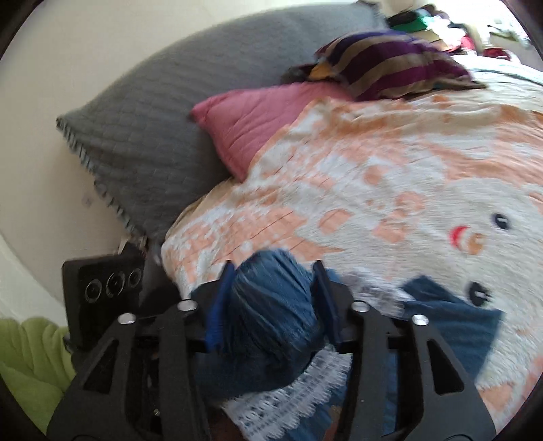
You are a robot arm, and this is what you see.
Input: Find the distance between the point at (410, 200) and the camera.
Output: 26cm
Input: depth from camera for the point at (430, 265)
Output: 18cm
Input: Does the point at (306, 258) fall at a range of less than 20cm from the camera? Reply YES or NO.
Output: NO
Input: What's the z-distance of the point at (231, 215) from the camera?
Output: 48cm
